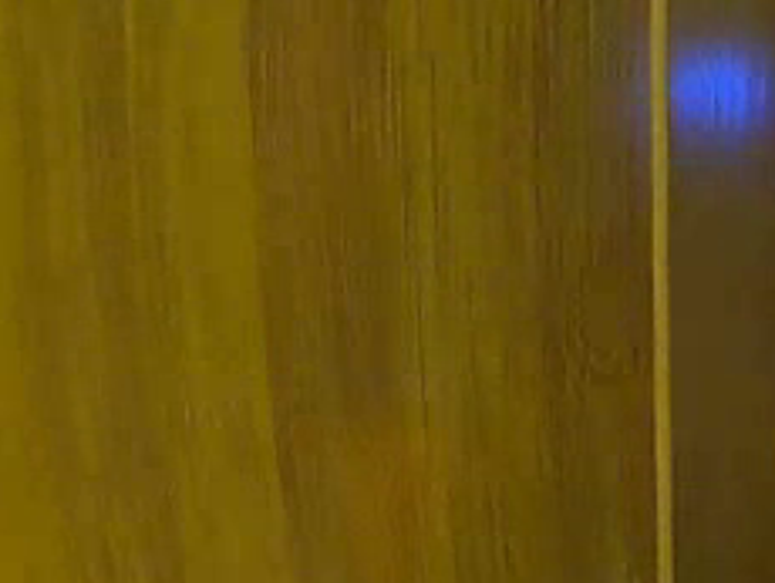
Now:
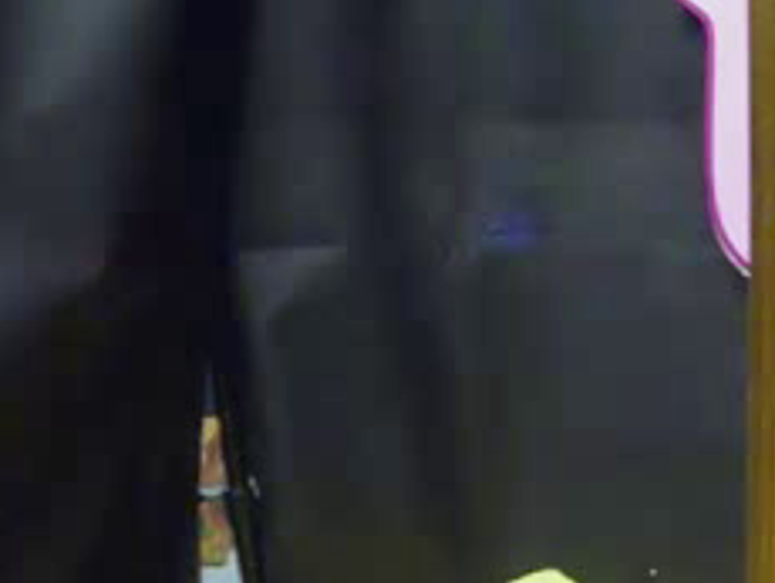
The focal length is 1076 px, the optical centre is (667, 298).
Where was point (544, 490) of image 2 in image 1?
out of view
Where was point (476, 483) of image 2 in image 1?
out of view
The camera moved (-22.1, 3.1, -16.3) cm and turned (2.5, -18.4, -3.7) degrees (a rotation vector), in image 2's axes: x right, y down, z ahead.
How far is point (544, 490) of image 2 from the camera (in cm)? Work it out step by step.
In image 1: out of view, so can't triangulate
Depth ≈ 77.3 cm
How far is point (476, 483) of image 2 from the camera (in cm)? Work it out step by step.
In image 1: out of view, so can't triangulate
Depth ≈ 77.0 cm
